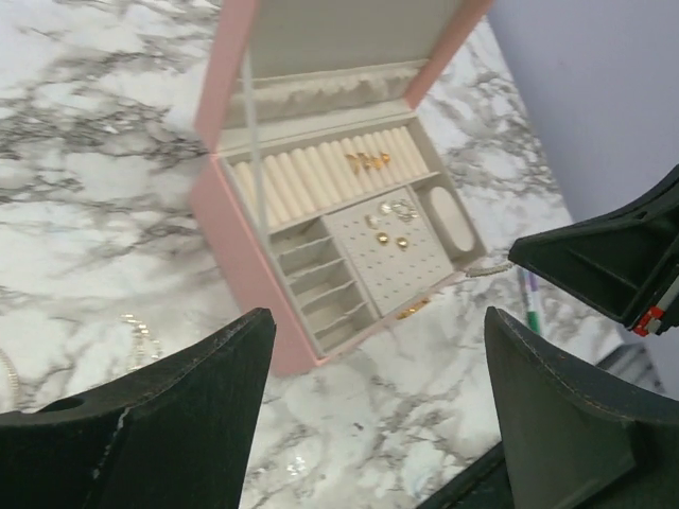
- Would you say the marble at (79,249) is less than 10cm from the gripper's fingertips?
(A) No (B) Yes
- A
- How far do the fingertips need to slide left or right to match up with the pink rectangular jewellery box at (334,220)?
(A) right 5cm (B) left 5cm
- B
- What's the along-axis gap between the gripper tips and the pink rectangular jewellery box at (334,220)?
(A) 12cm (B) 19cm (C) 7cm
- B
